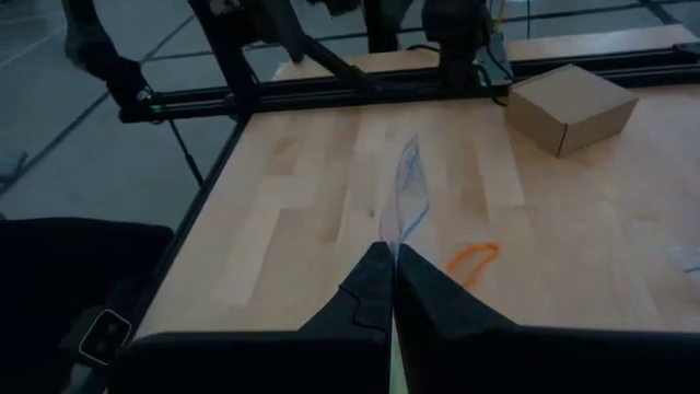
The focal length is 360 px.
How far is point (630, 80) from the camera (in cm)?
51.3
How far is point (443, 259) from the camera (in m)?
0.377
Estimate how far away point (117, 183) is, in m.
1.791
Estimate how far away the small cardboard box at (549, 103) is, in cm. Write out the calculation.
Physical size ≈ 14.1 cm
Endpoints: (513, 86), (615, 134)
Apparent size = √((615 - 513)² + (134 - 86)²) = 113 px
Distance = focal length × physical size / apparent size = 360 × 14.1 / 113 = 44.9 cm
